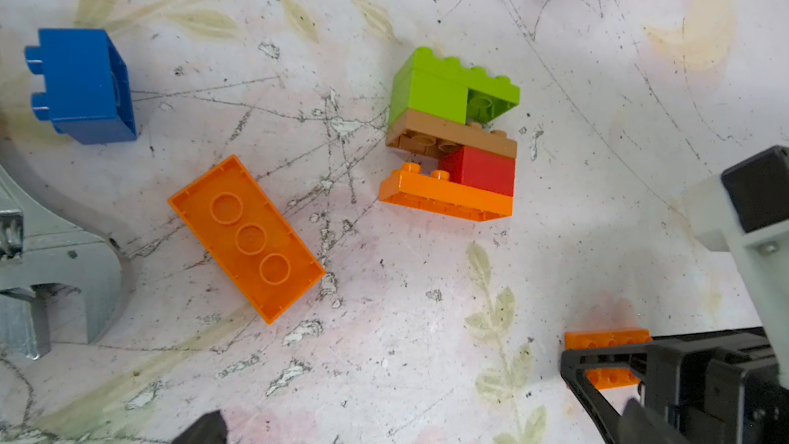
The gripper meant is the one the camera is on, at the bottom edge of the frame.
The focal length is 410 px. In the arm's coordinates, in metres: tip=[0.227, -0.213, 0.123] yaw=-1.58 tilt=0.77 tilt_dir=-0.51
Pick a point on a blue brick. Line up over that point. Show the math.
Blue brick: at (86, 100)
Where the gripper would land: (329, 359)
Gap right in the picture ≈ -0.096 m
Gap up in the picture ≈ 0.093 m
Picture right, in the arm's axes = (cos(yaw), sin(yaw)) = (cos(-1.58), sin(-1.58)) = (-0.009, -1.000)
Picture up, in the arm's axes = (-sin(yaw), cos(yaw)) = (1.000, -0.009)
Move = gap right × picture right + gap up × picture up = -0.096 × (-0.009, -1.000) + 0.093 × (1.000, -0.009) = (0.094, 0.095) m
Target = tip + move = (0.227, -0.213) + (0.094, 0.095) = (0.321, -0.118) m
Distance to move = √(0.094² + 0.095²) = 0.134 m
Lined up before moving (within 0.02 m)? 0.134 ≥ 0.02, so no
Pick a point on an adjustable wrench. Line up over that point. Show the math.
Adjustable wrench: at (9, 248)
Where the gripper would land: (329, 359)
Gap right in the picture ≈ -0.117 m
Gap up in the picture ≈ 0.045 m
Picture right, in the arm's axes = (cos(yaw), sin(yaw)) = (cos(-1.58), sin(-1.58)) = (-0.009, -1.000)
Picture up, in the arm's axes = (-sin(yaw), cos(yaw)) = (1.000, -0.009)
Move = gap right × picture right + gap up × picture up = -0.117 × (-0.009, -1.000) + 0.045 × (1.000, -0.009) = (0.046, 0.117) m
Target = tip + move = (0.227, -0.213) + (0.046, 0.117) = (0.273, -0.096) m
Distance to move = √(0.046² + 0.117²) = 0.126 m
Lined up before moving (within 0.02 m)? 0.126 ≥ 0.02, so no
